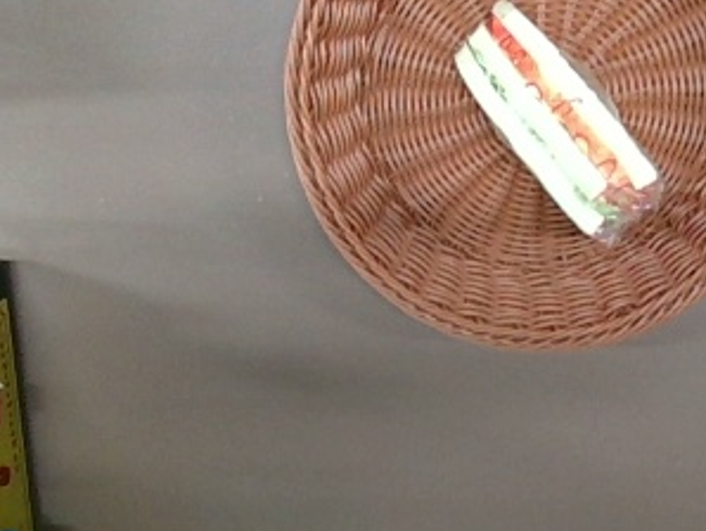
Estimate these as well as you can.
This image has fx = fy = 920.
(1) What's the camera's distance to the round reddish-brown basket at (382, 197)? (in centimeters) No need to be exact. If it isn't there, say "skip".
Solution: 58 centimeters.
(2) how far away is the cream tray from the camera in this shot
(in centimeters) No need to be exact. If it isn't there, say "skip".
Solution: skip
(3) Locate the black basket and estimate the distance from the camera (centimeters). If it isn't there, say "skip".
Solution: skip
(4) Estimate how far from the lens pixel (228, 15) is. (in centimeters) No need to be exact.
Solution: 58 centimeters.
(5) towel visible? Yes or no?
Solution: No.
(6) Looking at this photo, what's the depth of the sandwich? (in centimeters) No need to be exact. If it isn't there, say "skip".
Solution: 48 centimeters.
